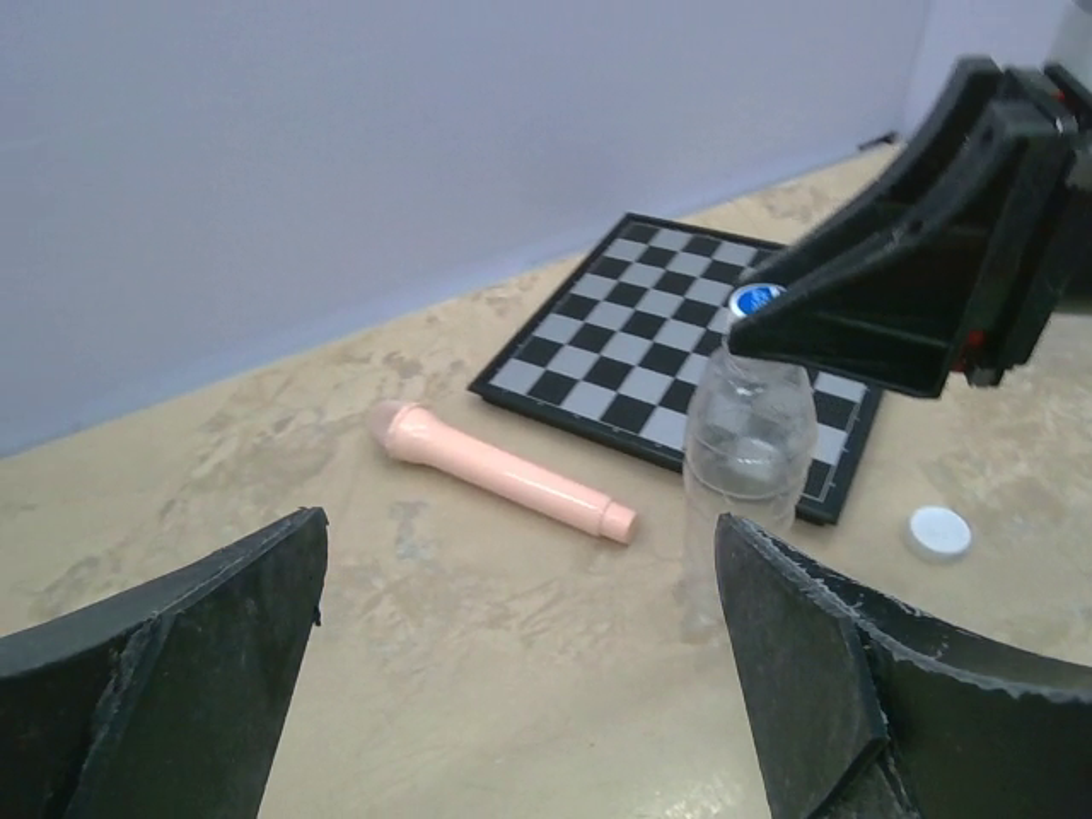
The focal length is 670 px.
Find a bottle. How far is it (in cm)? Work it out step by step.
Position in the image: (753, 430)
Edges: (684, 461), (808, 467)
Size in pixels = sqrt((808 - 684)**2 + (467 - 461)**2) = 124 px
Physical size ~ 6.0 cm
Depth = focal length * physical size / size in pixels = 670 * 6.0 / 124 = 32.4 cm
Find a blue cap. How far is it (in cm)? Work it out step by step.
Position in the image: (748, 299)
Edges: (729, 309), (776, 285)
Size in pixels = sqrt((776 - 729)**2 + (309 - 285)**2) = 53 px
Physical size ~ 2.1 cm
Depth = focal length * physical size / size in pixels = 670 * 2.1 / 53 = 26.5 cm
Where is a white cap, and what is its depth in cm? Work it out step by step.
Position in the image: (939, 536)
Edges: (906, 533), (970, 533)
Size in pixels = 970 - 906 = 64 px
Physical size ~ 4.1 cm
Depth = focal length * physical size / size in pixels = 670 * 4.1 / 64 = 42.9 cm
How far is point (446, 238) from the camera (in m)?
0.704
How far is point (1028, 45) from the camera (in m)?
0.710
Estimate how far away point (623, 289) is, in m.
0.658
